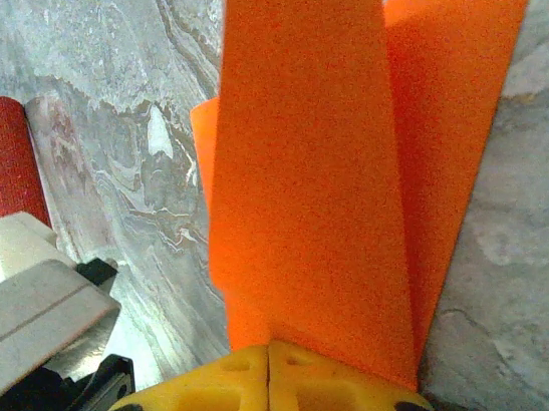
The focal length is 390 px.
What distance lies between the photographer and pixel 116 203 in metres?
0.192

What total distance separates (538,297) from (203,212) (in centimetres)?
9.1

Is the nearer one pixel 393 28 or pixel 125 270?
pixel 393 28

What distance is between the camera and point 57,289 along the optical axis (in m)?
0.095

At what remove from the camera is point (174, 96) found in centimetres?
12.4

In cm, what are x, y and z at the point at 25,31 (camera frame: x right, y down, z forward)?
(-20.6, -14.4, 32.0)

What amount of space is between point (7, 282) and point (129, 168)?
0.282ft

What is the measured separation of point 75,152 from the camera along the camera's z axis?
24.6 cm

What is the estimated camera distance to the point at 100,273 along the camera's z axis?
110mm

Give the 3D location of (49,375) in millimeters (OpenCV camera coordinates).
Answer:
(-60, 46, 102)

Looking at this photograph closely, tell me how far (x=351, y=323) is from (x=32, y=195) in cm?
36.3

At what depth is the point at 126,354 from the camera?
0.752 ft

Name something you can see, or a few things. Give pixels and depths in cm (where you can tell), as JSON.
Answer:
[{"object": "fanned orange layers", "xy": [315, 173]}, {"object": "red cylinder", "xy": [13, 157], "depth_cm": 35.3}]

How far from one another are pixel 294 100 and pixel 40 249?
0.311 feet

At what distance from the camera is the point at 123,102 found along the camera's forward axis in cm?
16.0

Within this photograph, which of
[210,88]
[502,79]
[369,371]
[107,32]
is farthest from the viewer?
[107,32]

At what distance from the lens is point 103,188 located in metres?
0.208

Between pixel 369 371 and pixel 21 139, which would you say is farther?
pixel 21 139
